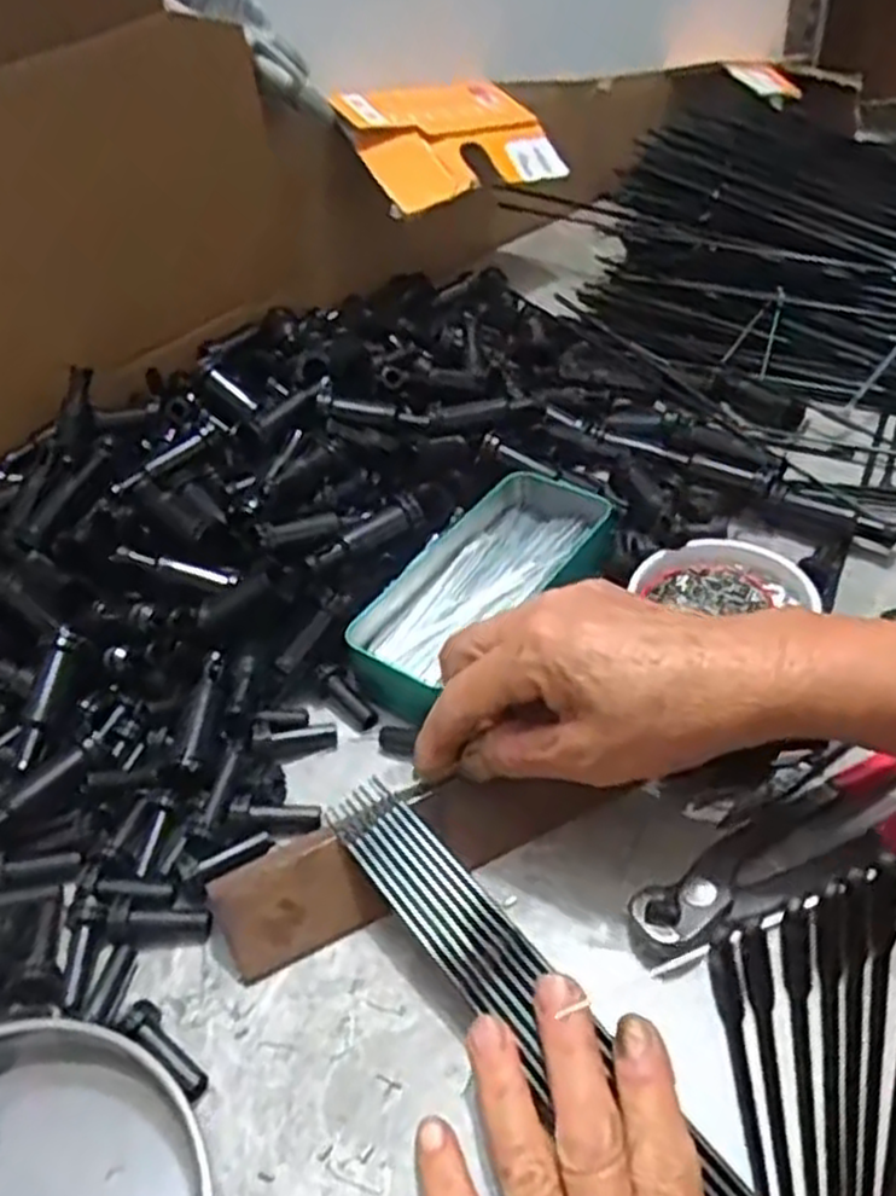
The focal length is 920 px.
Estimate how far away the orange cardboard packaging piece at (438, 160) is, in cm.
67.7
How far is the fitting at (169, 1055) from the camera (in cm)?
32.4
